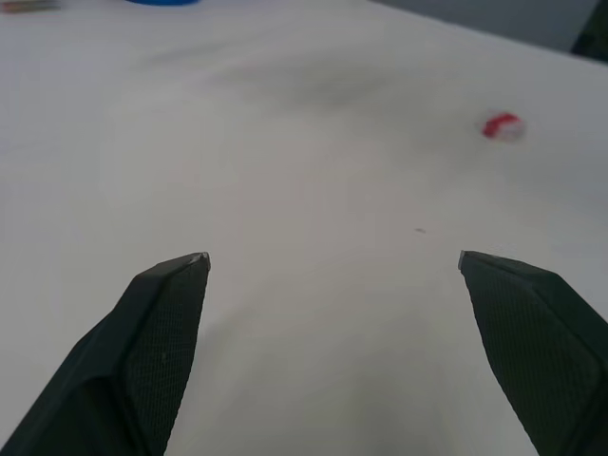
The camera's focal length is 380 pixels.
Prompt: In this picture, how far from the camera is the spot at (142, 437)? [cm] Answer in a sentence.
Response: The range from the camera to the spot at (142, 437) is 6.3 centimetres.

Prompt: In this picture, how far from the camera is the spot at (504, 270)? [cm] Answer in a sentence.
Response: The range from the camera to the spot at (504, 270) is 8.3 centimetres.

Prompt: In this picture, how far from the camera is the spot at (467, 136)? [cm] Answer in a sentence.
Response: The range from the camera to the spot at (467, 136) is 31.7 centimetres.

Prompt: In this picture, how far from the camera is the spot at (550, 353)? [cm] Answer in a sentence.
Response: The range from the camera to the spot at (550, 353) is 6.7 centimetres.

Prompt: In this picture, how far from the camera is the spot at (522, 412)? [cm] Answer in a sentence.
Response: The range from the camera to the spot at (522, 412) is 7.6 centimetres.

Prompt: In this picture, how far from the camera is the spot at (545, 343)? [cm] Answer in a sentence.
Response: The range from the camera to the spot at (545, 343) is 6.8 centimetres.

